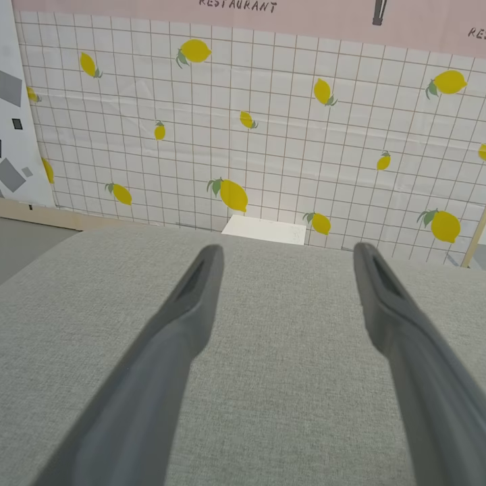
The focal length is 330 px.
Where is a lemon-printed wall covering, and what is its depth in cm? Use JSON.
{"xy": [334, 136], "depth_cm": 80.1}
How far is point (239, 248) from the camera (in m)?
0.404
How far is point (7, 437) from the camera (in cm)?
19.5
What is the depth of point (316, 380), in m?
0.243
